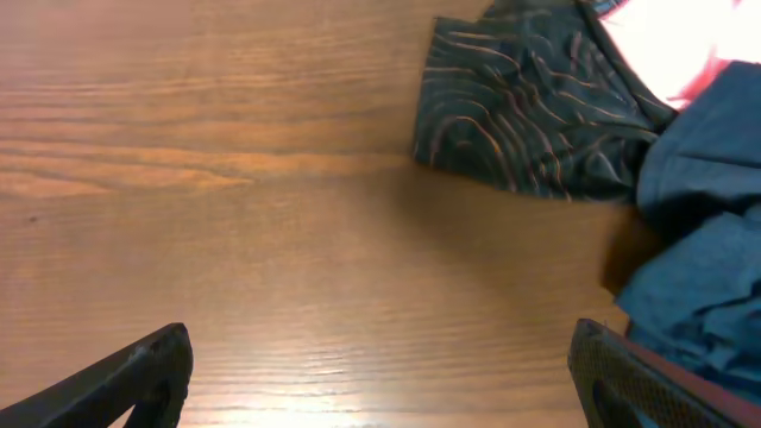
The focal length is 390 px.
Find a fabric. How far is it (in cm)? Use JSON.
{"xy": [542, 120], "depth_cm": 27.8}
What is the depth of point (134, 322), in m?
0.26
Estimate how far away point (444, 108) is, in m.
0.28
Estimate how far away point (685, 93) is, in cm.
27.9
